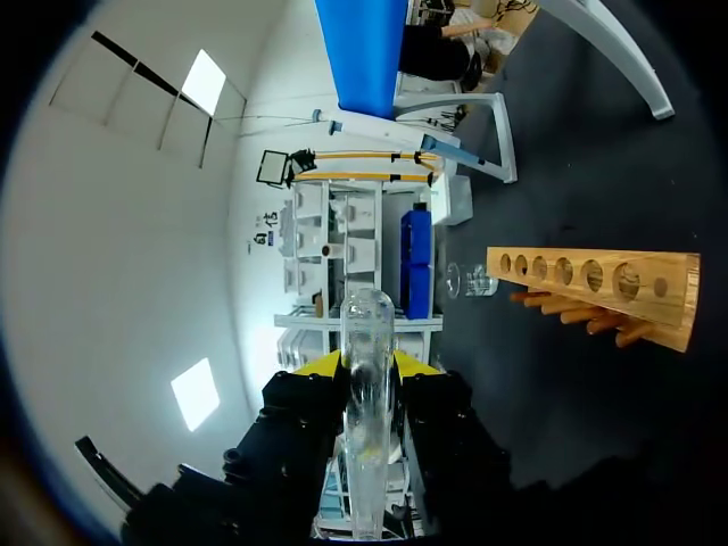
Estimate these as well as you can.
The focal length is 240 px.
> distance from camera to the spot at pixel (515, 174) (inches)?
11.9 in
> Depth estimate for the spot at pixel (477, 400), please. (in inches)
16.2 in
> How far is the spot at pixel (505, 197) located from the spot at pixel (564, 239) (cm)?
16.2 cm
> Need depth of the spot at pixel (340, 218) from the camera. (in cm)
175.8 cm
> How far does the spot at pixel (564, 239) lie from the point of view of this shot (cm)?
21.0 cm
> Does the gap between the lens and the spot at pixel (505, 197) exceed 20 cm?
yes
